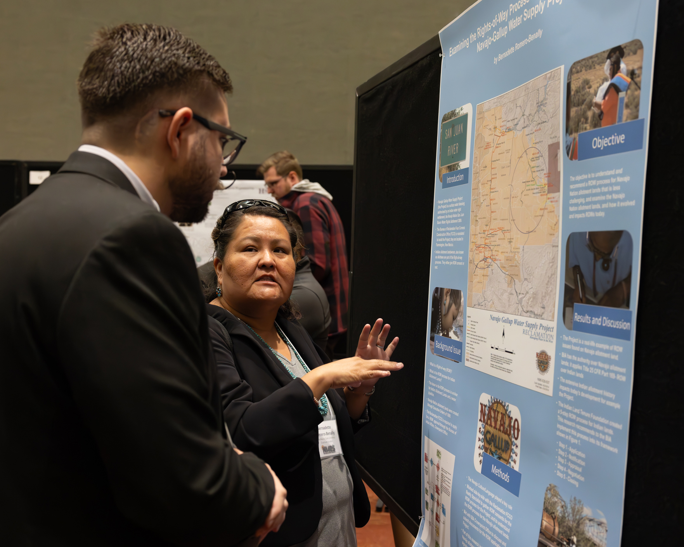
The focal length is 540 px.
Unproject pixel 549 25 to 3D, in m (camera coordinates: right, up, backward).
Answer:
(0.45, 0.54, -1.18)

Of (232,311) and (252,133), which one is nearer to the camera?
(232,311)

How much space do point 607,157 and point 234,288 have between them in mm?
1105

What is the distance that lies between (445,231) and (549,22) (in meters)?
0.63

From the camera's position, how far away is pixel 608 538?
39.9 inches

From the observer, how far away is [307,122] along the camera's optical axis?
603 cm

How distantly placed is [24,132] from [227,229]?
5537 mm

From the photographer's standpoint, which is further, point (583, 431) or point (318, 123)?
point (318, 123)

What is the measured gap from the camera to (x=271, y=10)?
591 cm

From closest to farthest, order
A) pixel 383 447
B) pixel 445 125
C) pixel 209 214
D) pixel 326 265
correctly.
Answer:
1. pixel 445 125
2. pixel 383 447
3. pixel 326 265
4. pixel 209 214

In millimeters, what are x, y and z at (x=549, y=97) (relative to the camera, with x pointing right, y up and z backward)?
(451, 384, -1174)

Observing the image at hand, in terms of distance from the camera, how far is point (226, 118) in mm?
990

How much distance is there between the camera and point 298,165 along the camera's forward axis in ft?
14.1

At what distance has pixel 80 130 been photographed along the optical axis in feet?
20.9

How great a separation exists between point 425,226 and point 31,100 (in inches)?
233

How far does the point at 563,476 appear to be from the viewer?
3.67 feet

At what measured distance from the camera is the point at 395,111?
2035mm

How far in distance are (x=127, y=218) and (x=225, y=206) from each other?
4585 mm

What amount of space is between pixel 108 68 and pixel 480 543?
136 centimetres

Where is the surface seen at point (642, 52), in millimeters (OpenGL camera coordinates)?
(525, 386, -942)

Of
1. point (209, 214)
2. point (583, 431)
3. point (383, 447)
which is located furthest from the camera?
point (209, 214)

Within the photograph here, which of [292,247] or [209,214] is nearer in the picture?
[292,247]

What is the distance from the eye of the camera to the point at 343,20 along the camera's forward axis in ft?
19.3
